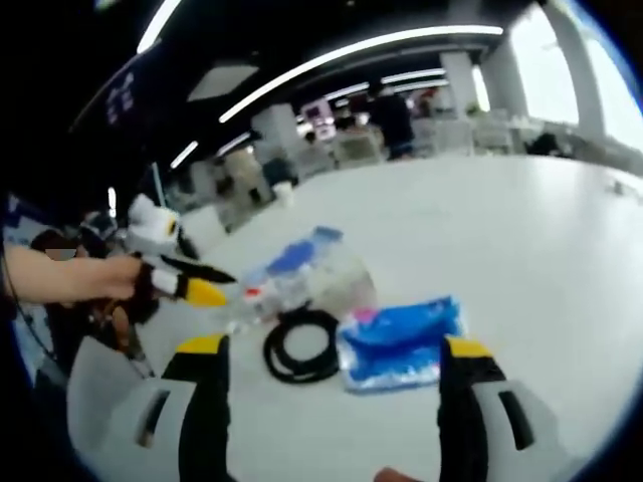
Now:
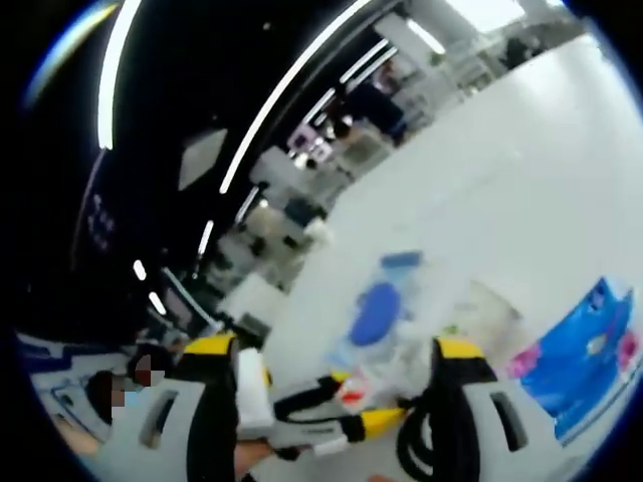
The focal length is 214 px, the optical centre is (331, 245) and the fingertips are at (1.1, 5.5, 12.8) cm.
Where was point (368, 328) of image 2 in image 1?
[282, 264]
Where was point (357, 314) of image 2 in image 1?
[279, 257]
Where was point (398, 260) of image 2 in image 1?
[325, 232]
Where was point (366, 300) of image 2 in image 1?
[290, 249]
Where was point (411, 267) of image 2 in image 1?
[331, 240]
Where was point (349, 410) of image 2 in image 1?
[245, 300]
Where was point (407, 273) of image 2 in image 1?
[326, 242]
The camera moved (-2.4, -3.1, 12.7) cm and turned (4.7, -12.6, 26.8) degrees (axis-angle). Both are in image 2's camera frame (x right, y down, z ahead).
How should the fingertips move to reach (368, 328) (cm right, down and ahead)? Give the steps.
Match in image 1: (282, 264)
Lens distortion: too large to triangulate
Depth ≈ 29.6 cm
Right of the camera ≈ 5.4 cm
Down from the camera ≈ 12.4 cm
From the fingertips = (right, down, depth) - fingertips = (5.4, 12.4, 29.6) - (1.1, 5.5, 12.8) = (4.3, 6.9, 16.8) cm
Between the fingers? no
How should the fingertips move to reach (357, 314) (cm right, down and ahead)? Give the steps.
Match in image 1: (279, 257)
Lens distortion: too large to triangulate
Depth ≈ 34.7 cm
Right of the camera ≈ 4.3 cm
Down from the camera ≈ 11.9 cm
From the fingertips = (right, down, depth) - fingertips = (4.3, 11.9, 34.7) - (1.1, 5.5, 12.8) = (3.2, 6.4, 21.9) cm
Between the fingers? no
